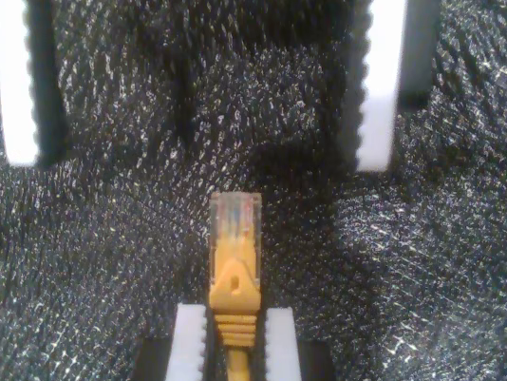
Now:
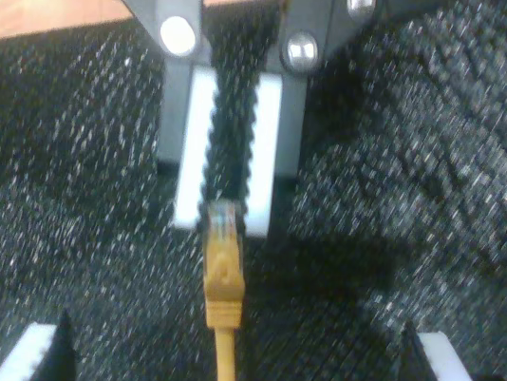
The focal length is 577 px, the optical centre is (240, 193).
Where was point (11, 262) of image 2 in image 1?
[13, 211]
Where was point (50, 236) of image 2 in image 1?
[49, 180]
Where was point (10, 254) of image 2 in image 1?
[11, 202]
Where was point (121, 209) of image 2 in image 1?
[119, 145]
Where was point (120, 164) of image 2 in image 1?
[111, 96]
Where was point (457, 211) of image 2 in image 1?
[479, 109]
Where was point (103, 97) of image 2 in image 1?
[84, 23]
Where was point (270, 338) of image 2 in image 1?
[290, 263]
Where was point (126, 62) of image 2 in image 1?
out of view
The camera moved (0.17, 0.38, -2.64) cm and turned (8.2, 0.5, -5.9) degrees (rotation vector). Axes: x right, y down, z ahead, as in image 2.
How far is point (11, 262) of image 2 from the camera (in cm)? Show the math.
In image 1: (13, 211)
Lens distortion: small
With the camera's turn undone = (13, 211) rotated by (-8.2, -0.5, 5.9) degrees = (-1, 270)
Shift in x = -1 − 11 = -12 px
Pixels from centre = -1 − 240 = -241 px
Depth = (focal length × move right − pixels from centre × move ahead) / shift = (577 × 0.17 − (-241) × (-2.64)) / (-12) = (98.09 − 636.24) / (-12) = -538.15 / (-12) = 44.8 cm
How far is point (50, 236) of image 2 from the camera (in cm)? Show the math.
In image 1: (49, 180)
Lens distortion: small
With the camera's turn undone = (49, 180) rotated by (-8.2, -0.5, 5.9) degrees = (41, 243)
Shift in x = 41 − 50 = -9 px, too small to triangulate
Depth by eye ≈ 45.3 cm
